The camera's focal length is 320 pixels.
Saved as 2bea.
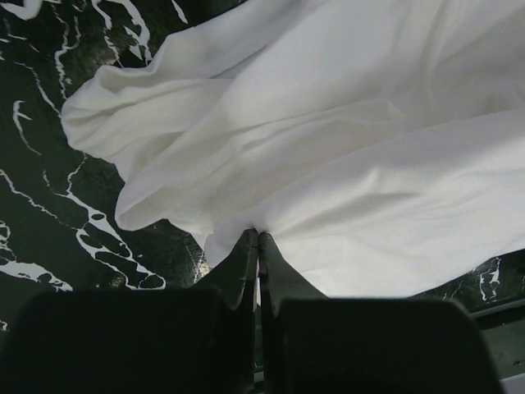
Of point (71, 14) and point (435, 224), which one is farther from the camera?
point (435, 224)
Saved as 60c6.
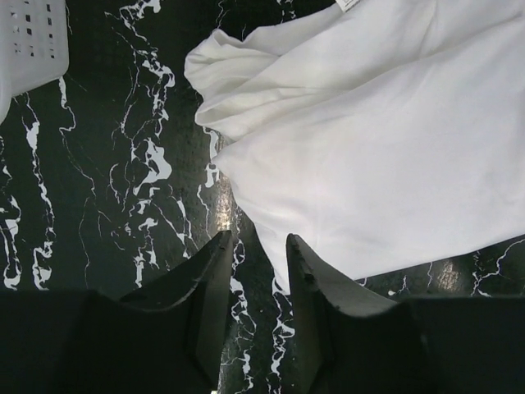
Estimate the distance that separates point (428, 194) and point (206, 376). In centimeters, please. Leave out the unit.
21.4
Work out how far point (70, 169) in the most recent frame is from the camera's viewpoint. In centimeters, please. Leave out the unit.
31.1
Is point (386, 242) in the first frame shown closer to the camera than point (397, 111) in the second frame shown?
yes
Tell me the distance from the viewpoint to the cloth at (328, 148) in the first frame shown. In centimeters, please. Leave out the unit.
15.5
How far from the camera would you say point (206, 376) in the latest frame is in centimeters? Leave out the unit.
7.7
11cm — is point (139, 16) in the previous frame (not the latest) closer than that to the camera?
no
